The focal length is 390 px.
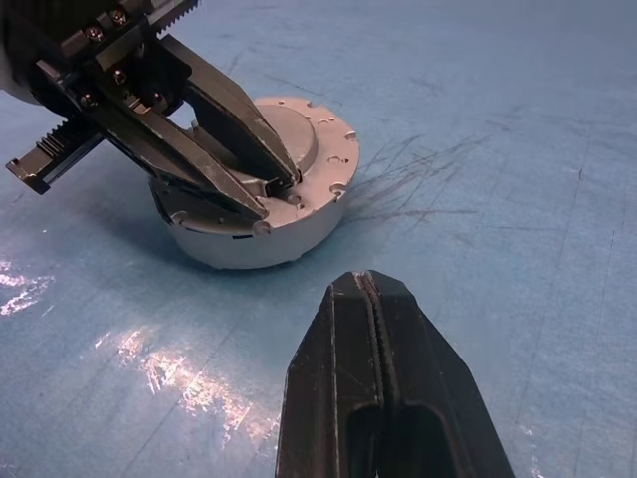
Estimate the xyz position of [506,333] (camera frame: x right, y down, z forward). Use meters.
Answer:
(0.074, 0.035, 0.151)

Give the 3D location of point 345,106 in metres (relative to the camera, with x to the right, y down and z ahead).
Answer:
(0.021, -0.089, 0.256)

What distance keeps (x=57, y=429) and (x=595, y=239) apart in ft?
0.770

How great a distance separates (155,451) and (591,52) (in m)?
0.349

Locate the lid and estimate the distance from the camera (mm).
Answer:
(299, 149), 171 mm

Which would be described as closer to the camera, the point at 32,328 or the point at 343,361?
the point at 343,361

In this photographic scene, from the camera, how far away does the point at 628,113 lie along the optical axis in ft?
0.738

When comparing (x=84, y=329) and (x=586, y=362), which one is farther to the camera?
(x=84, y=329)

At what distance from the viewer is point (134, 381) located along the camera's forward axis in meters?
0.153

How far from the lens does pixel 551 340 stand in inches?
5.81

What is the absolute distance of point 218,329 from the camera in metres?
0.164

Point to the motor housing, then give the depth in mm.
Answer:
[250, 233], 153 mm

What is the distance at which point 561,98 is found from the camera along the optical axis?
24.1 cm

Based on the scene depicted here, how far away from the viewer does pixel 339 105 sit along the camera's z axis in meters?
0.258

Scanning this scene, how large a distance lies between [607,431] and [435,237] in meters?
0.094

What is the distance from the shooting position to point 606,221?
17.9cm

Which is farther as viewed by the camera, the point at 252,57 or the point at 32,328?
the point at 252,57

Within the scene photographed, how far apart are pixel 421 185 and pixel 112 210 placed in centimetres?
16.8

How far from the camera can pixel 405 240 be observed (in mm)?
184
